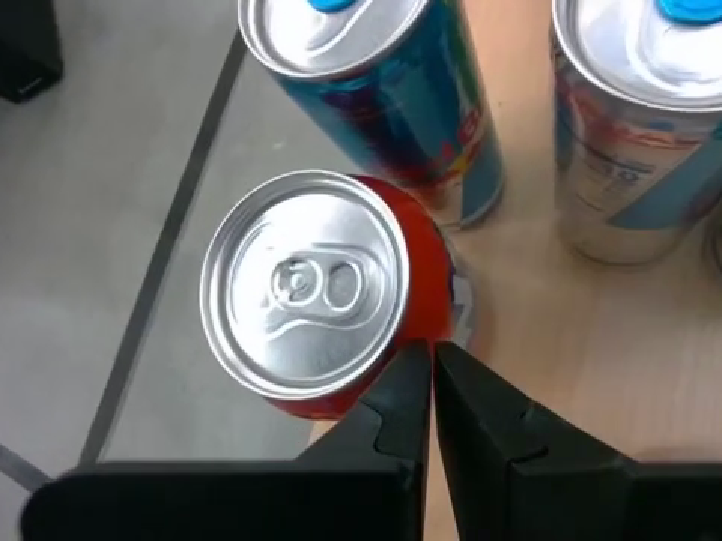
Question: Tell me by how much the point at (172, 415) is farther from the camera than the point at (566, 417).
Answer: 125.4 cm

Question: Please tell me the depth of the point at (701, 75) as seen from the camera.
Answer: 7.5 cm

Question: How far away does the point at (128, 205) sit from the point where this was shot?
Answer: 166.2 cm

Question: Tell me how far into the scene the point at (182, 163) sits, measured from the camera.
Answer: 161.0 cm

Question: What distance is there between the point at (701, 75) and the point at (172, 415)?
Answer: 156.7 cm

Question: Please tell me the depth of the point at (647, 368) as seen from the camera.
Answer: 18.4 cm

